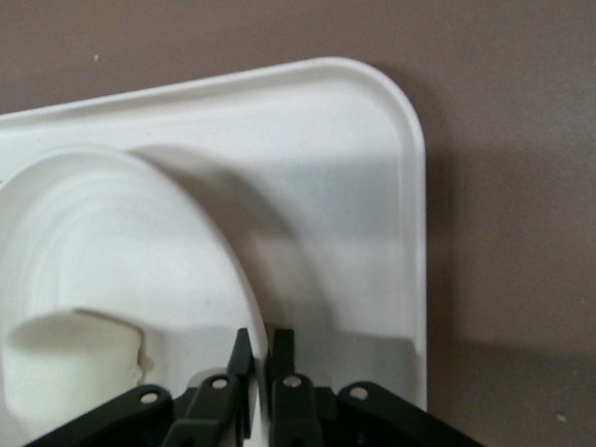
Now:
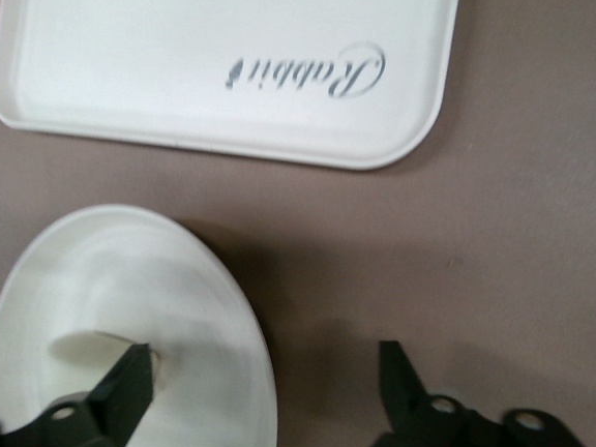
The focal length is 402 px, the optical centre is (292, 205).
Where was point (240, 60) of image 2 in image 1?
out of view
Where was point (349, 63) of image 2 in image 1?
out of view
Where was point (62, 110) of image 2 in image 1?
out of view
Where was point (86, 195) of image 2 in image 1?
out of view
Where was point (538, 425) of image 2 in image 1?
on the gripper
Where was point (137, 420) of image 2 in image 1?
on the gripper
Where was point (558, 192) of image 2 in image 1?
out of view
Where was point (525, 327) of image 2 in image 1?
out of view
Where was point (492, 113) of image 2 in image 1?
out of view
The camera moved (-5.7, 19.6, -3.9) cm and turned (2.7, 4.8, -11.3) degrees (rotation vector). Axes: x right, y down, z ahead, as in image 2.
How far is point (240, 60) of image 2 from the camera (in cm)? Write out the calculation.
Match in image 1: out of view, so can't triangulate
Depth by eye: about 21.5 cm
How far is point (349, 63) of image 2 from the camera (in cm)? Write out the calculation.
Match in image 1: out of view, so can't triangulate
Depth by eye: about 19.3 cm
